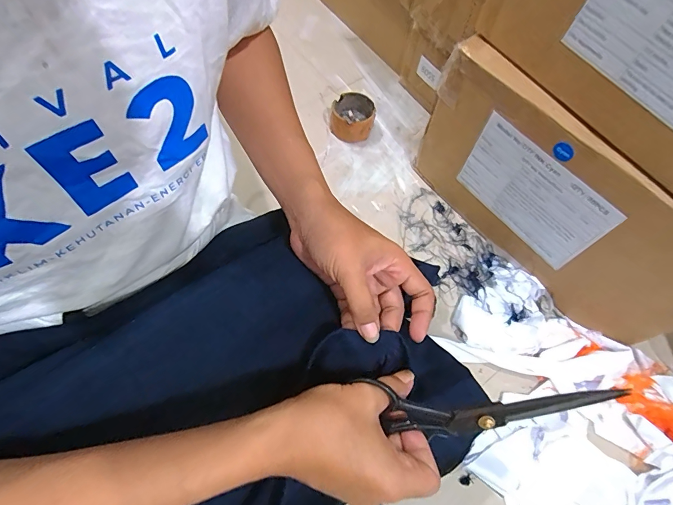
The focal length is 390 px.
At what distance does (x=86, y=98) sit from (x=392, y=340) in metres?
0.281

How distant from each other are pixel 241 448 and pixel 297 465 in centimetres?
4.0

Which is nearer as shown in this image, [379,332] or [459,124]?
[379,332]

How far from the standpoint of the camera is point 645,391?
54.5cm

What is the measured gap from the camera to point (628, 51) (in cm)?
37.7

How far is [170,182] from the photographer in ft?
0.948

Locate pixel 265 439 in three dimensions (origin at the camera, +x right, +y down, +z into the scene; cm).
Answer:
(-4.6, 12.2, 25.2)

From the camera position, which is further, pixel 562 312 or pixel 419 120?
pixel 419 120

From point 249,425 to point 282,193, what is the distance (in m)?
0.210

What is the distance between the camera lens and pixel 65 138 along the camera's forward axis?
0.221 metres

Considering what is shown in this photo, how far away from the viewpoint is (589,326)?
22.75 inches

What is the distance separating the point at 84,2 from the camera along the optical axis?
189 millimetres

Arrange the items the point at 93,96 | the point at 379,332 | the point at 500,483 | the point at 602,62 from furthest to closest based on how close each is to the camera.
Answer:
the point at 500,483 > the point at 602,62 > the point at 379,332 > the point at 93,96

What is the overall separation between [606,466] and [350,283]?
1.519 ft

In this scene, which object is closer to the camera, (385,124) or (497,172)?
(497,172)

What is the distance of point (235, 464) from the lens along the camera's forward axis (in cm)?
24.3

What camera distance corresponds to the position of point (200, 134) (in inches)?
11.33

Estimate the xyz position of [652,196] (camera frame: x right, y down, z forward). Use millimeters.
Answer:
(339, -60, 416)

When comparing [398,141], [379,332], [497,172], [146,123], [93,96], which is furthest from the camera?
[398,141]

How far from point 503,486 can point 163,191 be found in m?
0.527

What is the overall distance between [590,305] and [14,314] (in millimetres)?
657

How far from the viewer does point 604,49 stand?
0.396 metres

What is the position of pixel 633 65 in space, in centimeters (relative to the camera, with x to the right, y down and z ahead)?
(29.1, -18.3, 38.0)
